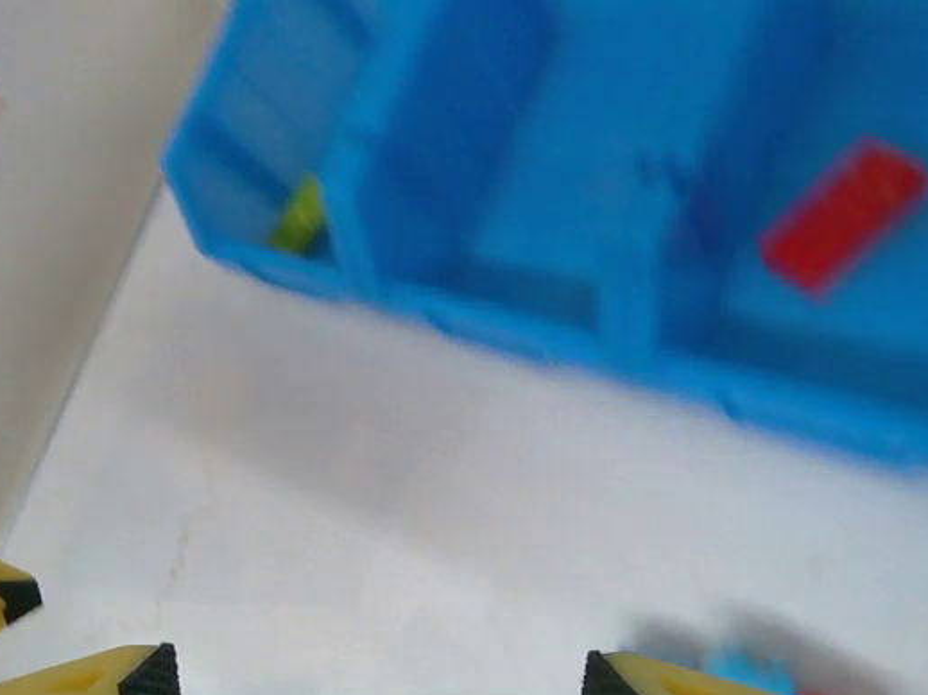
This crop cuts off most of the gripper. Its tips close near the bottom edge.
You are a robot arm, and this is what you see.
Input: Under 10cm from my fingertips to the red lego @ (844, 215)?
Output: no
